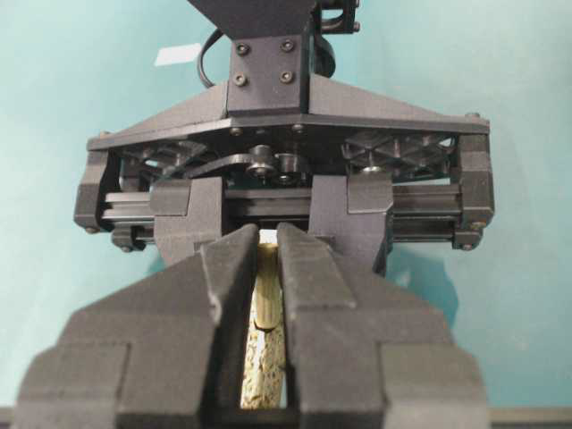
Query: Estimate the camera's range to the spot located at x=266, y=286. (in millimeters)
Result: about 147 millimetres
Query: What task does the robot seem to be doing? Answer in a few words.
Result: Gripping a tan, speckled object
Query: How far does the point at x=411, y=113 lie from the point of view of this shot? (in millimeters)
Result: about 197 millimetres
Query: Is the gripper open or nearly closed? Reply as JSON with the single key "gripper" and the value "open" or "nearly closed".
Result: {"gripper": "nearly closed"}
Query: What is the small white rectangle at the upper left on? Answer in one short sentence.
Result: The white rectangle is on the pale blue-green surface.
